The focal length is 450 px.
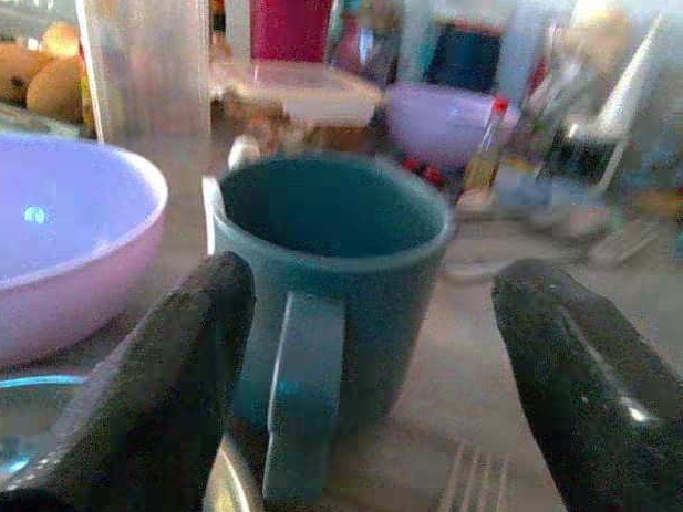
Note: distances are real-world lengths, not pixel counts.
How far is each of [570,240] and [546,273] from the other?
26.2 cm

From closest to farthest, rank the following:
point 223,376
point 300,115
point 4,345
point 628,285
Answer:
point 223,376 < point 4,345 < point 628,285 < point 300,115

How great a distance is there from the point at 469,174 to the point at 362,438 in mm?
272

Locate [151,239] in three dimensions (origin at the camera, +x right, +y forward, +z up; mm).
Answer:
(-78, 183, 7)

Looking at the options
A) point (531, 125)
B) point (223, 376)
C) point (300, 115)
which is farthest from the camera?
point (531, 125)

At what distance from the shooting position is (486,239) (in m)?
0.302

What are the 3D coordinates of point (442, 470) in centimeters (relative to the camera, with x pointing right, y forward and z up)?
(3.4, 15.3, -7.3)

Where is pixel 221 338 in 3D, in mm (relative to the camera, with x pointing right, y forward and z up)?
(-20, 75, -14)

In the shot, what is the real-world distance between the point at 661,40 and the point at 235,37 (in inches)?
17.05

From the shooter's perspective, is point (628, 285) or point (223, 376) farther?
point (628, 285)

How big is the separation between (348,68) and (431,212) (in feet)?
1.453

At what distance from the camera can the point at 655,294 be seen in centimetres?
27.1

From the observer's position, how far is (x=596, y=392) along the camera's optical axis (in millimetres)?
63

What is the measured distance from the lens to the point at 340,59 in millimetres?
546

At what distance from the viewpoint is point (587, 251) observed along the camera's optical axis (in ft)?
0.996

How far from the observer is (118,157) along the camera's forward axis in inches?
8.63

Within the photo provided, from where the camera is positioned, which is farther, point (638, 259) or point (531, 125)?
point (531, 125)

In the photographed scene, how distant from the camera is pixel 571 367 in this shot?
0.068 meters

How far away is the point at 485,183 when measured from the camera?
14.60 inches

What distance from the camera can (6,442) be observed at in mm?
127

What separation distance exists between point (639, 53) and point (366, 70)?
0.924 feet

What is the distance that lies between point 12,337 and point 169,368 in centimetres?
12.1
